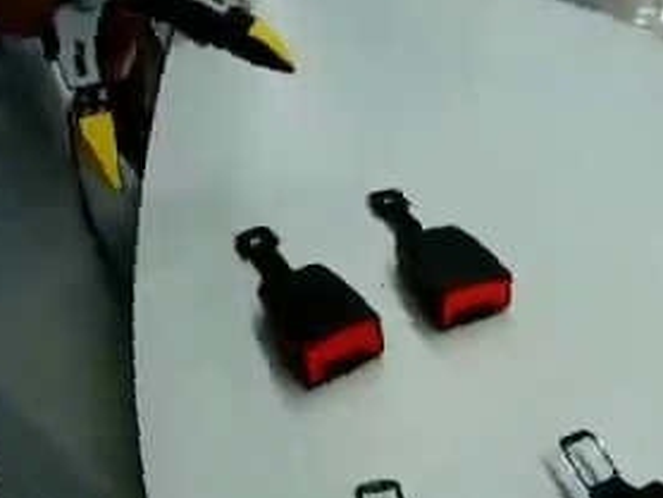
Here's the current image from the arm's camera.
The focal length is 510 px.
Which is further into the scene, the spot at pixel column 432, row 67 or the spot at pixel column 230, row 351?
The spot at pixel column 432, row 67
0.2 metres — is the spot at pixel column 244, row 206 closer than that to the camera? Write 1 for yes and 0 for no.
0
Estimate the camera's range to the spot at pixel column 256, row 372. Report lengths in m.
0.284 metres
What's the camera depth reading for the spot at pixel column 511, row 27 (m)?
0.930 metres
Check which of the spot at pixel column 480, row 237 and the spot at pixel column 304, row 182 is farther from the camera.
The spot at pixel column 304, row 182
